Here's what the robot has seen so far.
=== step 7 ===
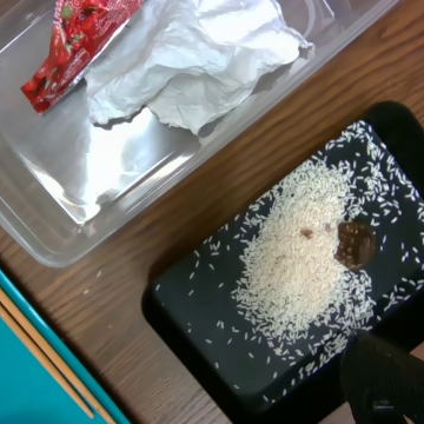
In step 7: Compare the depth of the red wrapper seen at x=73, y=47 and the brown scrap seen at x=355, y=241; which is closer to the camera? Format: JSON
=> {"value": "red wrapper"}
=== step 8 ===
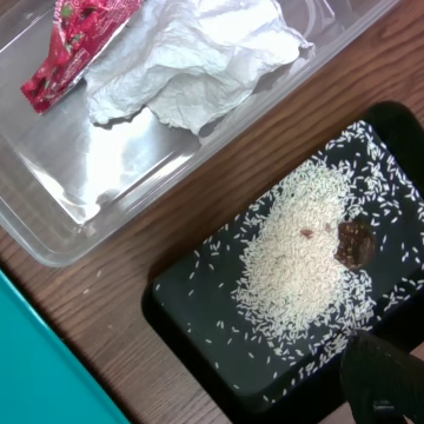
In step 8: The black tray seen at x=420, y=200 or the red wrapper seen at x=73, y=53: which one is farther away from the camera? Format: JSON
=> {"value": "black tray"}
